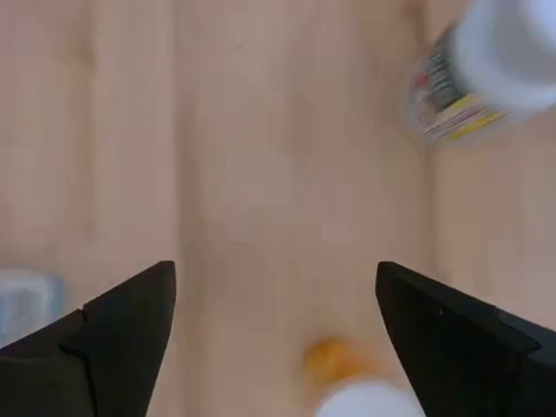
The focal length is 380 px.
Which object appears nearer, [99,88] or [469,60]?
[469,60]

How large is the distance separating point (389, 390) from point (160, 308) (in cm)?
9.1

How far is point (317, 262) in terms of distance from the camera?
0.201 metres

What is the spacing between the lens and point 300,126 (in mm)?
205

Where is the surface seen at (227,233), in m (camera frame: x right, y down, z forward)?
(-0.027, 0.013, 0.200)

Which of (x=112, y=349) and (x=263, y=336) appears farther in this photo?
(x=263, y=336)

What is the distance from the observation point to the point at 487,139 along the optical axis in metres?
0.208

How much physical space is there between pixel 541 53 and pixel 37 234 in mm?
234

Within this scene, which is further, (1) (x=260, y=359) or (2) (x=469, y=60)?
(1) (x=260, y=359)

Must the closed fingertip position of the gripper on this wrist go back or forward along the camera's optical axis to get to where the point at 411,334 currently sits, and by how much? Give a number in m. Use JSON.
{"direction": "back", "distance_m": 0.018}

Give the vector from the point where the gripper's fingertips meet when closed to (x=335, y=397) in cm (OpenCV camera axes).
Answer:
(1.9, 4.8, 2.4)

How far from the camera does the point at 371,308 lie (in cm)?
20.1

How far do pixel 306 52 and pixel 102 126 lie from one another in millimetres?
120

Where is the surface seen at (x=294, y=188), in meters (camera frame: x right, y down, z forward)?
(0.009, -0.011, 0.203)

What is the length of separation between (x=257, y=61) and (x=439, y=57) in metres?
0.092

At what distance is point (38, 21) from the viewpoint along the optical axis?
0.668 feet

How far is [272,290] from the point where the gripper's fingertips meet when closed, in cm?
9.3

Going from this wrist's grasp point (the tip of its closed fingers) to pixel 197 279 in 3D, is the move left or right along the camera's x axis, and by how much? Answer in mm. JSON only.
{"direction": "left", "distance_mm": 45}

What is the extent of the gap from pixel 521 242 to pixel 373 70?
0.392 ft

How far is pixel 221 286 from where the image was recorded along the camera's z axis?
198 mm

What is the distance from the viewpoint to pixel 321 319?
199 mm

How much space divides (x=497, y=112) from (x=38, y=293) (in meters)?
0.222

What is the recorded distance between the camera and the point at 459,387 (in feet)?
0.248

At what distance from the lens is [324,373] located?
0.165 m

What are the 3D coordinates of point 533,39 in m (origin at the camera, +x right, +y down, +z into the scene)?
(0.076, -0.050, 0.118)

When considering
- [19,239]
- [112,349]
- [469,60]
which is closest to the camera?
[112,349]

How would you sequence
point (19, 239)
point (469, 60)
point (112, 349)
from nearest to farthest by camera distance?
point (112, 349) → point (469, 60) → point (19, 239)
